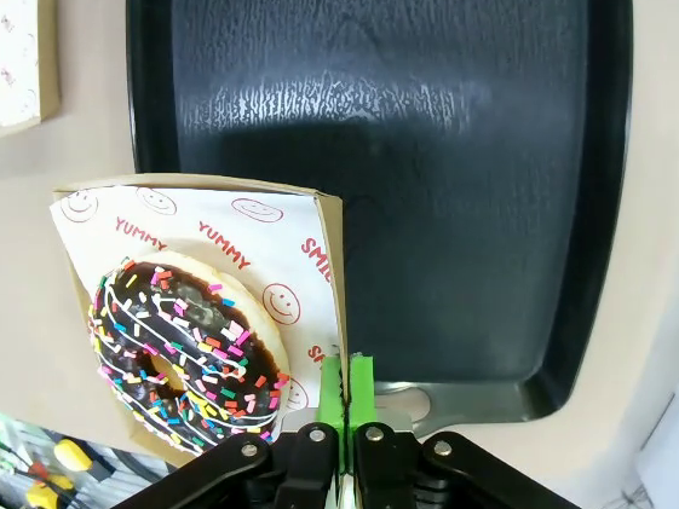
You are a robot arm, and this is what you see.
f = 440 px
**I'd like the distance from the camera to point [170, 254]. I need it in meters.**
0.141

**I'd like the distance from the camera to point [289, 298]. I need it in meters.**
0.144

**I'd like the distance from the camera to point [272, 262]. I need it in meters.**
0.140

**I'd like the distance from the camera to point [345, 98]. I need it in meters.**
0.240

**I'd like the distance from the camera to point [380, 337]. I need it in meters.**
0.297

